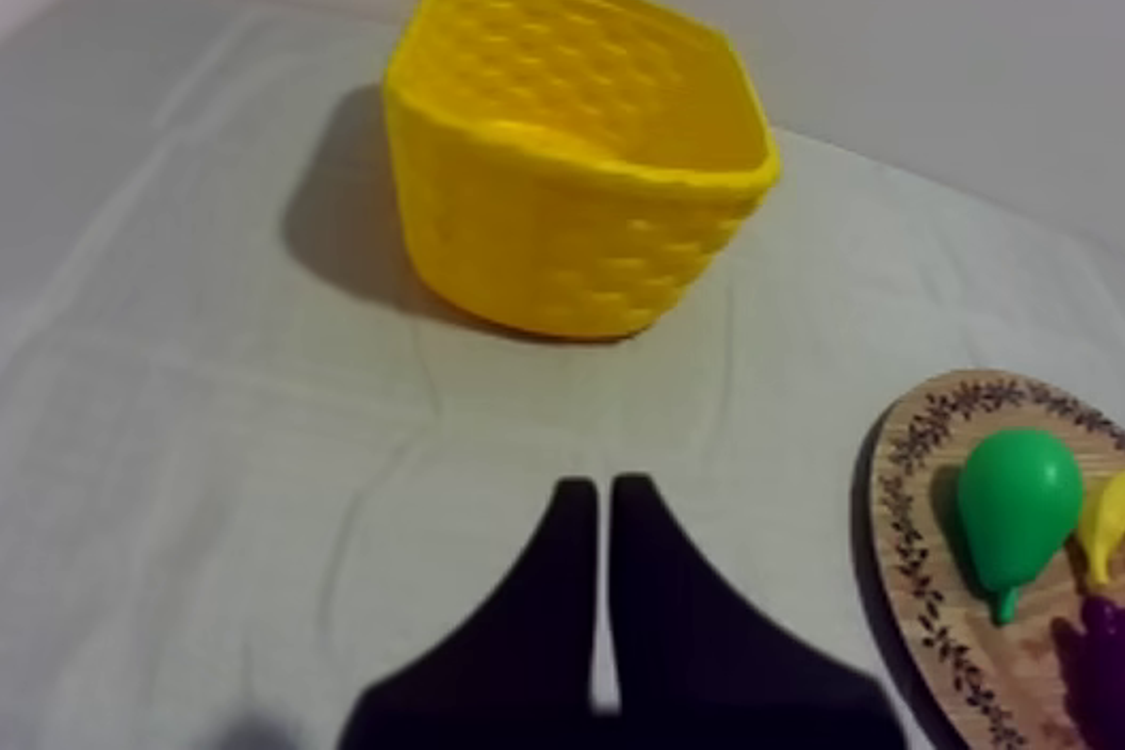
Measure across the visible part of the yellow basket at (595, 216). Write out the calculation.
True span ≈ 17.4 cm
Edges: (385, 89), (738, 227)
Apparent span = sqrt((738 - 385)^2 + (227 - 89)^2) = 379 px
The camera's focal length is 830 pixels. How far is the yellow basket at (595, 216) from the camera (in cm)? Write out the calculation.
Depth = focal length * true span / apparent span = 830 * 17.4 / 379 = 38.1 cm
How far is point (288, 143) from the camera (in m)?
0.49
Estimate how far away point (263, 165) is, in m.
0.47
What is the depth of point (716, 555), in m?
0.35
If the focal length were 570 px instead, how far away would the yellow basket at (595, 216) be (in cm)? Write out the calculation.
Depth = focal length * true span / apparent span = 570 * 17.4 / 379 = 26.2 cm
